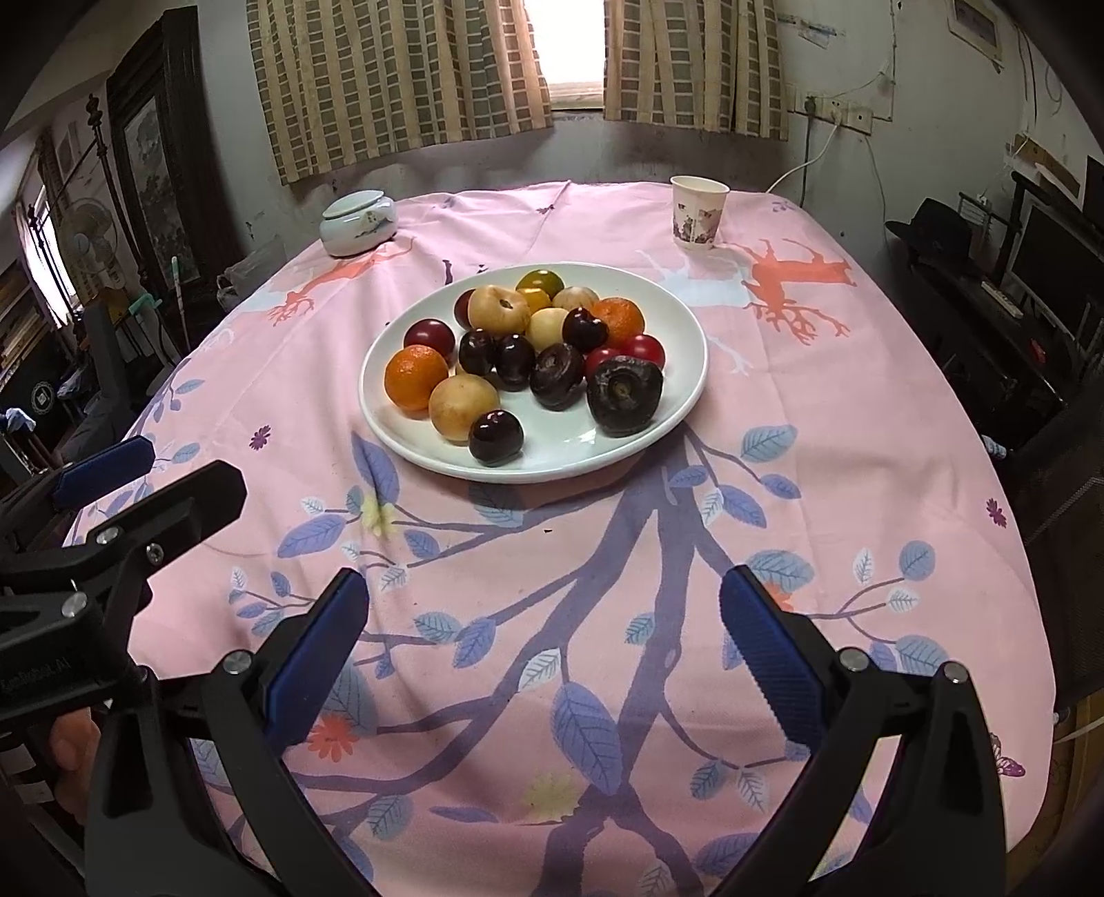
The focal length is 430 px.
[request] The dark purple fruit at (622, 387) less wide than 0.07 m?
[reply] Yes.
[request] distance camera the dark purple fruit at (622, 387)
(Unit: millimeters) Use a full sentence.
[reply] Measured from the camera, the dark purple fruit at (622, 387) is 250 mm away.
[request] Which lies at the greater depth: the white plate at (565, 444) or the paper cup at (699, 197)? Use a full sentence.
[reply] As for the white plate at (565, 444) and the paper cup at (699, 197), the farther away is the paper cup.
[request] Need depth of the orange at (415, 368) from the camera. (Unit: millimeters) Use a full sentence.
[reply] The distance between the lens and the orange at (415, 368) is 271 mm.
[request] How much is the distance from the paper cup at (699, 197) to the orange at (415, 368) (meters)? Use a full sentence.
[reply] Measured in 3D, the distance from the paper cup at (699, 197) to the orange at (415, 368) is 0.37 m.
